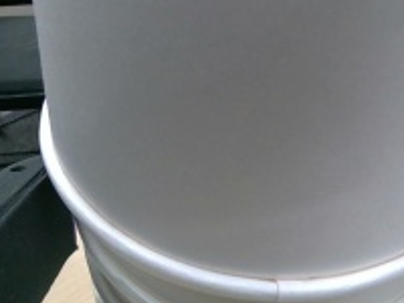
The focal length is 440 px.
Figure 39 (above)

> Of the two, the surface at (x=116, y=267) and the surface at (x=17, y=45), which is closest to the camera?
surface at (x=116, y=267)
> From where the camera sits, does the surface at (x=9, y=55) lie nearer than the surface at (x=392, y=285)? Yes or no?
no
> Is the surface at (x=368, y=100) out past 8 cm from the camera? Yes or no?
no
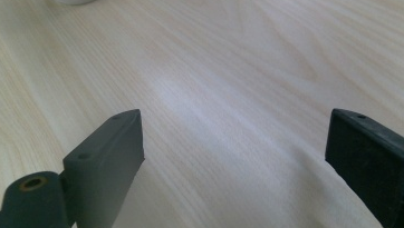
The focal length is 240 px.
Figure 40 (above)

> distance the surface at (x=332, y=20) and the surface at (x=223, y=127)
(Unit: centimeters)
10.4
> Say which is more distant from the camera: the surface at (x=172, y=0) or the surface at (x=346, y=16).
surface at (x=172, y=0)
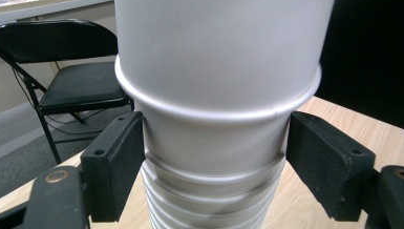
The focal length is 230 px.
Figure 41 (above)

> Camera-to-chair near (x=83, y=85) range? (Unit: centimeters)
105.3
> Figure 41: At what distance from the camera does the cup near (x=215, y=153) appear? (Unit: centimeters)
8.1
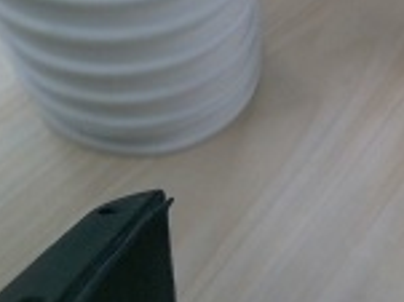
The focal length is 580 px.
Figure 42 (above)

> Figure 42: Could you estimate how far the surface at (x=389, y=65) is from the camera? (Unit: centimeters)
23.5
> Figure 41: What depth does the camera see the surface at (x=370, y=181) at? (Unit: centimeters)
6.8
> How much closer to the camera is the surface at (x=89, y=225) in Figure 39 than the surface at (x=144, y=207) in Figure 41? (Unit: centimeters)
27.8
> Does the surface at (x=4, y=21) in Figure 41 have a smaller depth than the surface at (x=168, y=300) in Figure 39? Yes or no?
no
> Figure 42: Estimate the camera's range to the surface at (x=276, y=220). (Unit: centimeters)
19.8
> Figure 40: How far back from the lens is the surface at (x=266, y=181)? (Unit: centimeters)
11.7
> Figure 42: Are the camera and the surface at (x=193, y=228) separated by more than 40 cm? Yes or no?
no
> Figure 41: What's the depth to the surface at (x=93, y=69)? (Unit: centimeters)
117.4
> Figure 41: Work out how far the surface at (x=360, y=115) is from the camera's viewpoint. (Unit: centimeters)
51.0
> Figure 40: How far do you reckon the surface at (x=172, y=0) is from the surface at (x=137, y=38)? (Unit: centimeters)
4.1
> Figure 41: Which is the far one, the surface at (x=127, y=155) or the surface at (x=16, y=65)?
surface at (x=16, y=65)
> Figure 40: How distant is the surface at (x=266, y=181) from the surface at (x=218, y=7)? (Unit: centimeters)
12.3
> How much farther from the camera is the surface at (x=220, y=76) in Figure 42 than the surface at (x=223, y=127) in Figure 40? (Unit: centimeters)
6.8
